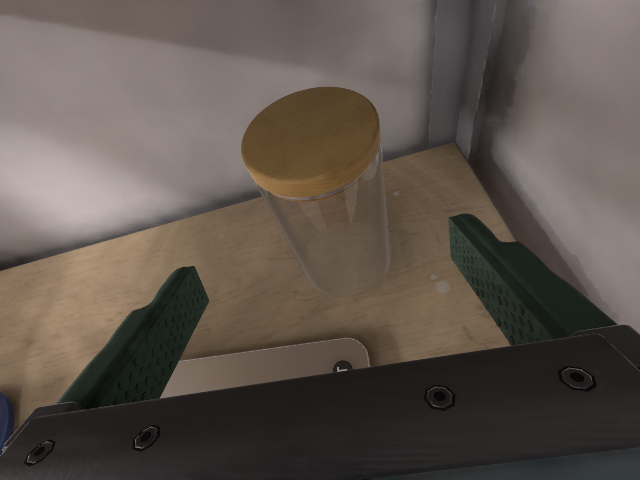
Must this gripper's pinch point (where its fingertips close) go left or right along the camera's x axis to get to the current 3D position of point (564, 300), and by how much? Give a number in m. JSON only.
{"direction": "right", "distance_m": 0.060}

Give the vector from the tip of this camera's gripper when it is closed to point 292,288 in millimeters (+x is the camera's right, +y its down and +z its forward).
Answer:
(-31, 44, 228)

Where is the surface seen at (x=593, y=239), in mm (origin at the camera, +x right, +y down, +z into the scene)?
(245, 0, 309)

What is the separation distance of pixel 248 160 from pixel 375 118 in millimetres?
91

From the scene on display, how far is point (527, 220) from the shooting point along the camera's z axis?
41.0 cm

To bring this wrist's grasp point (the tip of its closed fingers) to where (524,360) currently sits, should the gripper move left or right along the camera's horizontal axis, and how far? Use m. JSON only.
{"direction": "right", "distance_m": 0.034}

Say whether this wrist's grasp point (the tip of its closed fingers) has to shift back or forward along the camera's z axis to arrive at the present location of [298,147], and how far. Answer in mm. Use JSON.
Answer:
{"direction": "forward", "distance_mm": 80}

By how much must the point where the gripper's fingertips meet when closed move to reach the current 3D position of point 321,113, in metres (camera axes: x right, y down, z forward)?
(0.001, -0.100, 0.095)

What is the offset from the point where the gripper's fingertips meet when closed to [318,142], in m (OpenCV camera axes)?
(-0.002, -0.075, 0.078)

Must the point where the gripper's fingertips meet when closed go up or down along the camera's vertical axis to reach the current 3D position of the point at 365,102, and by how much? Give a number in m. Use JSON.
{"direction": "up", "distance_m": 0.106}

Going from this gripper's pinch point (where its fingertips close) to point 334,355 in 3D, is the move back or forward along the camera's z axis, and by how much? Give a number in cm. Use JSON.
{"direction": "forward", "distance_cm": 16.0}

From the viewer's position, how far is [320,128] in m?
0.24

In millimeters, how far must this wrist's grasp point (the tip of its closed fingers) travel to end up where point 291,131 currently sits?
127

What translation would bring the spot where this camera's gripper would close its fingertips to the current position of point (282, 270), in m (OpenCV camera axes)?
(-0.044, 0.026, 0.244)

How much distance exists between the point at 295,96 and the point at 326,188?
93mm

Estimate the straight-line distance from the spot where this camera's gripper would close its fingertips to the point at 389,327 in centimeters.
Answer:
20.7

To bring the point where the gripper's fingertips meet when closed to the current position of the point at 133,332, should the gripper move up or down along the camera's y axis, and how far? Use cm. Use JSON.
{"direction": "down", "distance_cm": 2.1}

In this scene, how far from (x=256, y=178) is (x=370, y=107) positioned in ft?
0.30

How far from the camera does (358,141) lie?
0.22m

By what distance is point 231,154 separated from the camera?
429 millimetres
